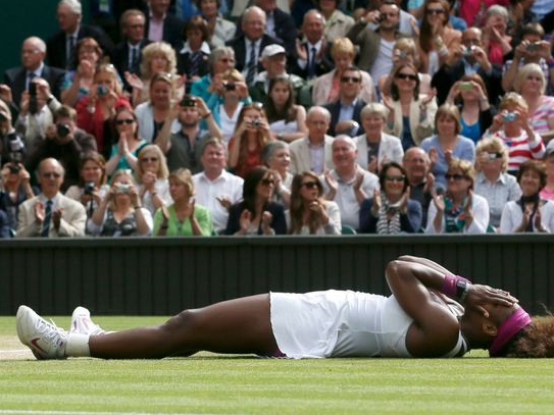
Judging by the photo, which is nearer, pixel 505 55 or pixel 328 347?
pixel 328 347

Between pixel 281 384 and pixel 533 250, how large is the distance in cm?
889

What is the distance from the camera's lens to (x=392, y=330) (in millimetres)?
9679

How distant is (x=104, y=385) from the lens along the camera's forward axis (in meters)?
8.22

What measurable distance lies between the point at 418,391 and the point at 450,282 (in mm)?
1627

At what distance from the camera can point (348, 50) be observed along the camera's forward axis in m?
19.5

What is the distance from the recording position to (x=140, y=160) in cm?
1783

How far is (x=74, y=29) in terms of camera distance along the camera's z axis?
21.6 meters

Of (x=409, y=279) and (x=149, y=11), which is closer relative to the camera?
(x=409, y=279)

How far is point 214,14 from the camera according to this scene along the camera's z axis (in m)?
21.4

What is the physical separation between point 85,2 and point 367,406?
18.1m

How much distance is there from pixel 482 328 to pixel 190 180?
7.76 m

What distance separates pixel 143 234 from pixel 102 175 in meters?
1.04

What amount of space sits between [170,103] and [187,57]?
188 cm

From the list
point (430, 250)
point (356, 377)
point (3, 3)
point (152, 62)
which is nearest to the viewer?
point (356, 377)

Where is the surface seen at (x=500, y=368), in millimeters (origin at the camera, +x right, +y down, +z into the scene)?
(1293, 933, 9132)

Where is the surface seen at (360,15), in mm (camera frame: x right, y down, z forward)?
(1126, -2582, 21268)

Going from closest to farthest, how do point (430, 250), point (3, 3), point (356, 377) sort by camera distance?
point (356, 377)
point (430, 250)
point (3, 3)

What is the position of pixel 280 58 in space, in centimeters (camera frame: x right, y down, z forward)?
(4, -184, 1955)

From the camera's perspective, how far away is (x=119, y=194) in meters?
17.3

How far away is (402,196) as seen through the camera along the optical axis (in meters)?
17.1

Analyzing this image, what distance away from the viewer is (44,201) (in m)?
17.8
